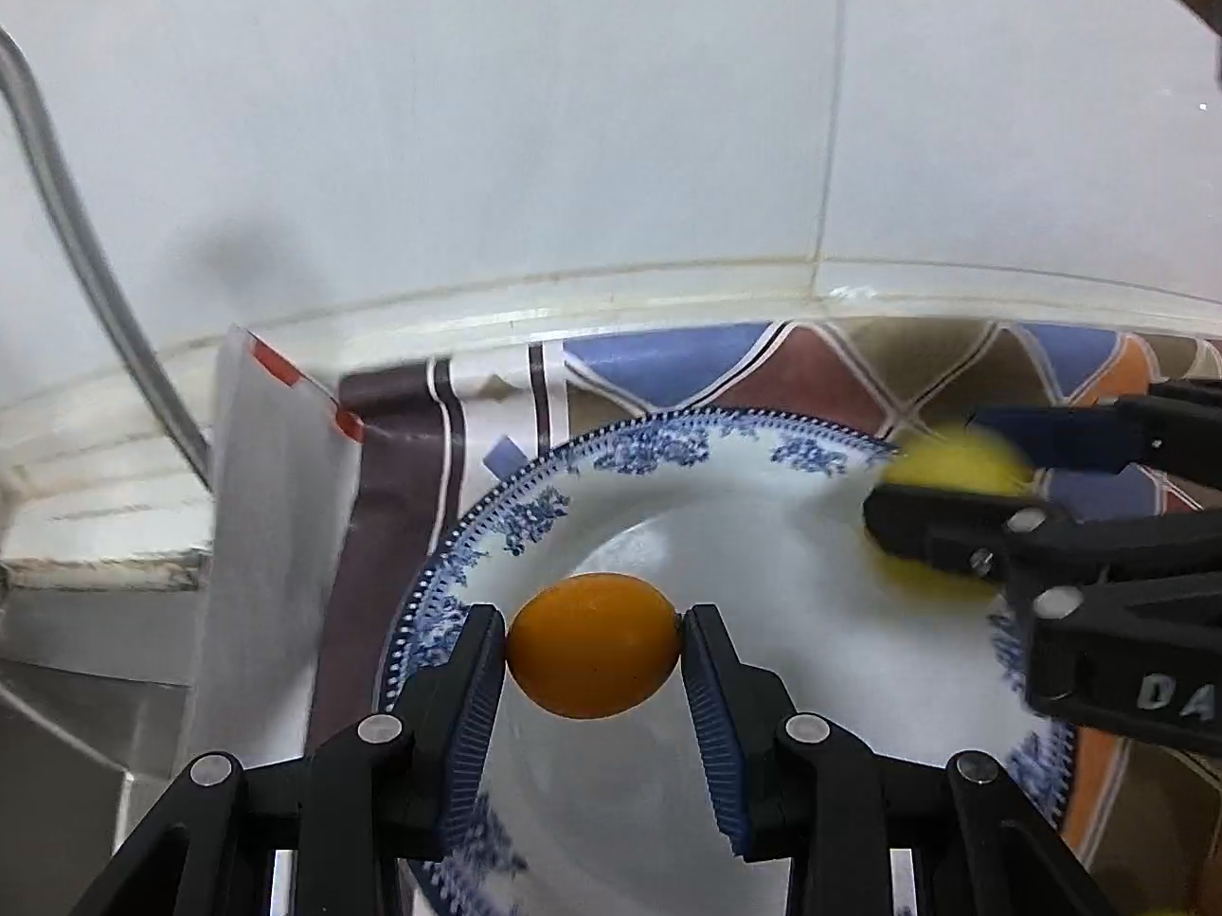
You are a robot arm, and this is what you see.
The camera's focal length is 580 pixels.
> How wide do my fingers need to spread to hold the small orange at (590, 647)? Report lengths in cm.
3.3 cm
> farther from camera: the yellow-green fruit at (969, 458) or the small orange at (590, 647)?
The yellow-green fruit
